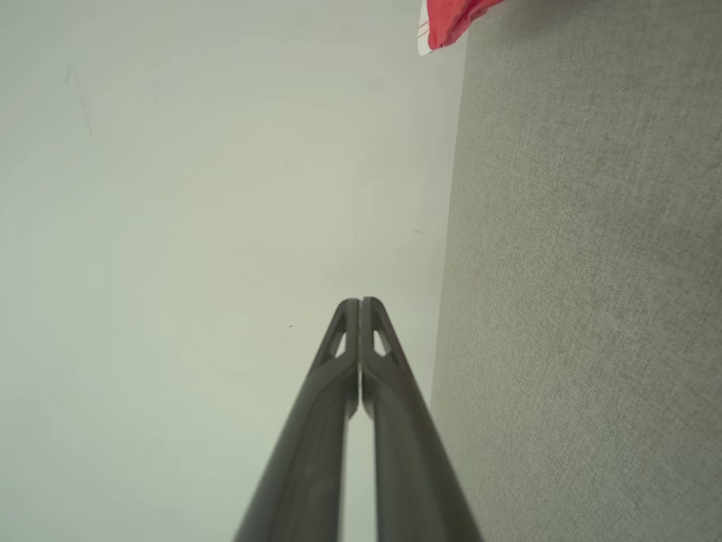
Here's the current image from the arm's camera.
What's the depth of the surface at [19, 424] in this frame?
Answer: 0.522 m
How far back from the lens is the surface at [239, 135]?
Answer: 0.456 m
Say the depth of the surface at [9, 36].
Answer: 0.407 m
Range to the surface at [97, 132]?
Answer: 0.441 m
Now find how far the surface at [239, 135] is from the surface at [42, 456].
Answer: 0.563 m
